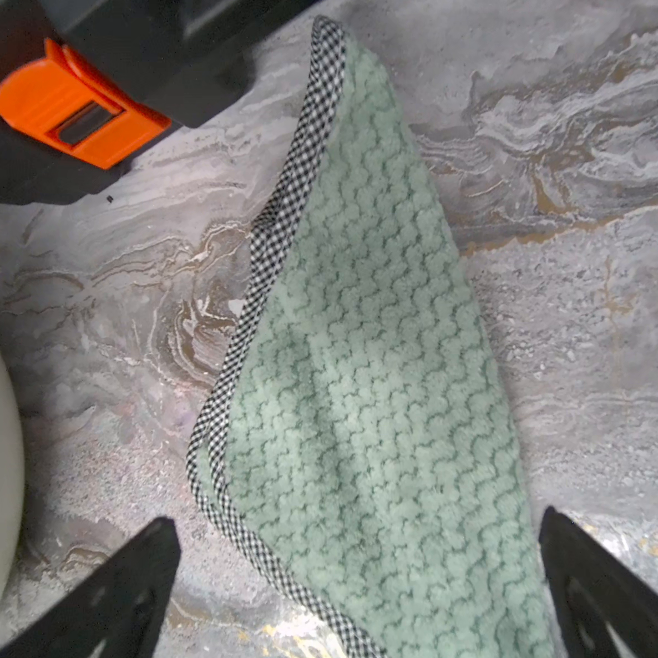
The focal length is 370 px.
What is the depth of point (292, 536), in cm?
15.4
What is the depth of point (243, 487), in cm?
16.0
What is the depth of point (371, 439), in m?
0.15
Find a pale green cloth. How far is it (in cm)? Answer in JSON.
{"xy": [367, 345], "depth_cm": 15.0}
